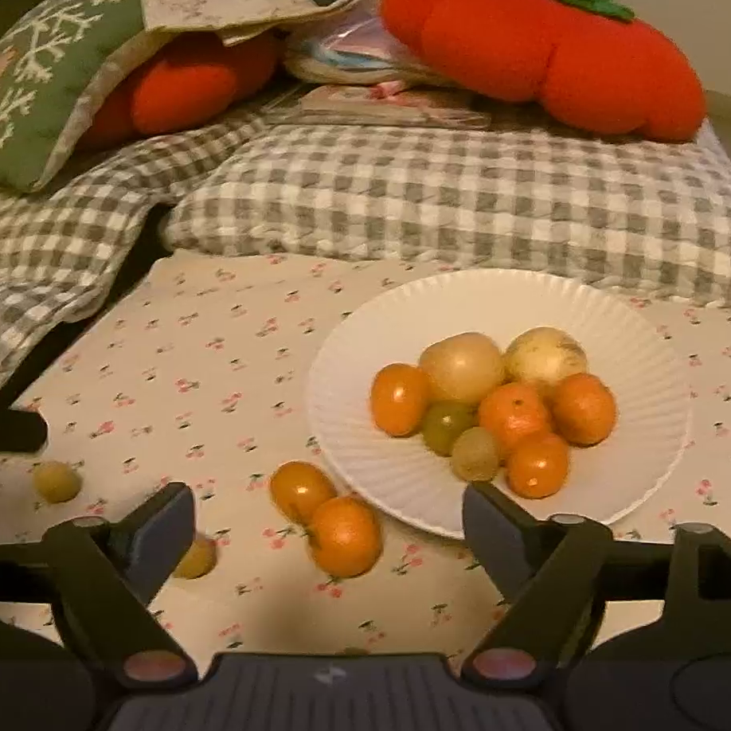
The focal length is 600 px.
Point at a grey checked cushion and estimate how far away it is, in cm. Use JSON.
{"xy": [658, 221], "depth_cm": 40.2}
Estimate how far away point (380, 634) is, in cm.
24.9
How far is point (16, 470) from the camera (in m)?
0.356
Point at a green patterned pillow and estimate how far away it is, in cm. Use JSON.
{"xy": [12, 127], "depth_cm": 50.9}
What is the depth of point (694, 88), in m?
0.465
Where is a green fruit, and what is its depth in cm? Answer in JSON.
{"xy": [445, 419], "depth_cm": 29.7}
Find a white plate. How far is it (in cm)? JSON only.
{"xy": [618, 473], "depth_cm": 25.8}
